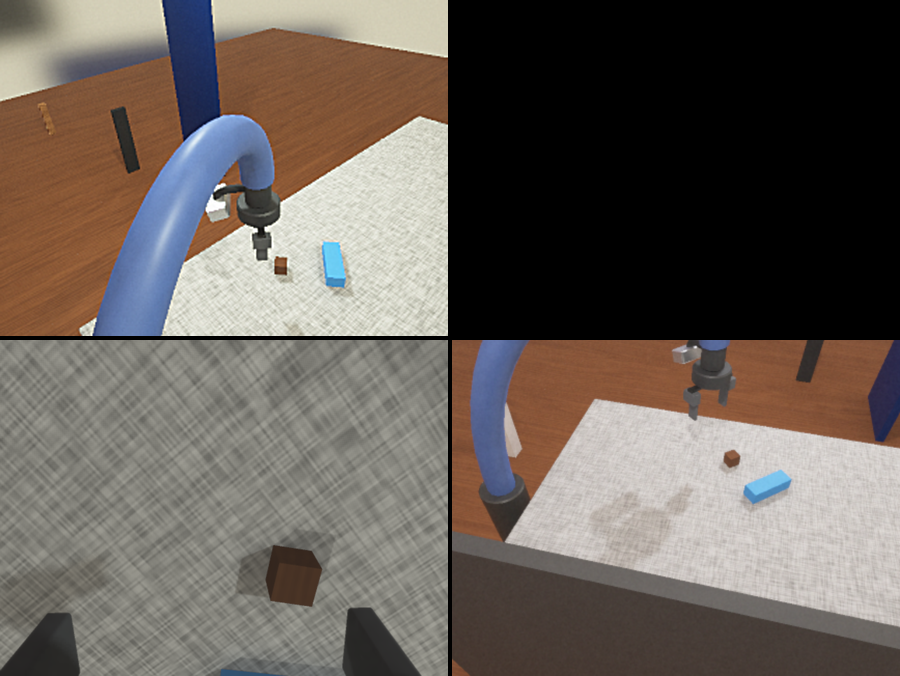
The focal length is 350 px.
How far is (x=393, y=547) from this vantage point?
23.9cm

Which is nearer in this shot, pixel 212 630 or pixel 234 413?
pixel 234 413

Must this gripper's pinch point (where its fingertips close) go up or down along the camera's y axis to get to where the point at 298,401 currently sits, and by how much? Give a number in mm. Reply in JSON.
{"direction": "up", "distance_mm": 100}

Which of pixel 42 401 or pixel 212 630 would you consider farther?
pixel 212 630

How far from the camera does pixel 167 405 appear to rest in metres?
0.210

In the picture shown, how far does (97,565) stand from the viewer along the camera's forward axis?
242mm

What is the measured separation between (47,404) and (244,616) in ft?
0.624

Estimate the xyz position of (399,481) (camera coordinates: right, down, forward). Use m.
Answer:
(0.112, -0.017, 0.225)

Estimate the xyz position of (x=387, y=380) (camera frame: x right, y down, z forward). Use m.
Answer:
(0.096, -0.074, 0.206)

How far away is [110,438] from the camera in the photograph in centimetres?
21.6

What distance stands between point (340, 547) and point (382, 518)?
1.29 inches

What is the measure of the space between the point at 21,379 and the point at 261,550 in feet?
0.592

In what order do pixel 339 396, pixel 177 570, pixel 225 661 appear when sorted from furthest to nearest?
pixel 225 661 > pixel 177 570 > pixel 339 396

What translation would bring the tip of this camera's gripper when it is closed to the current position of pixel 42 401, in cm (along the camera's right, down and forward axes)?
(-10.4, -10.0, 11.0)

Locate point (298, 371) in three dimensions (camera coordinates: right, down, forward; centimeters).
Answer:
(4.3, -7.9, 20.5)

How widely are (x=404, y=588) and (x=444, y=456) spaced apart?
0.093 metres

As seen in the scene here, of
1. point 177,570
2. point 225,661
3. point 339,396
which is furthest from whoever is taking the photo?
point 225,661

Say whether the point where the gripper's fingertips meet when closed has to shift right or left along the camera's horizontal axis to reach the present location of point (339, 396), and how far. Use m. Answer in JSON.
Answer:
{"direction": "right", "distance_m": 0.072}

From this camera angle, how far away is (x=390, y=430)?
8.47 inches

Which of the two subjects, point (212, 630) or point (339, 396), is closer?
point (339, 396)

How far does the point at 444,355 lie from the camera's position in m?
0.202

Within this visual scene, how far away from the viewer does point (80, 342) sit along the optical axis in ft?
0.654

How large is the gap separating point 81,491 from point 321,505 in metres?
0.155

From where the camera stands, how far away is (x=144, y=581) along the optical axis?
245mm

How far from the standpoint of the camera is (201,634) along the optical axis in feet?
0.849

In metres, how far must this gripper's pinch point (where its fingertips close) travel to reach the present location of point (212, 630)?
0.167

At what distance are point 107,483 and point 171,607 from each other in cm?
9.8
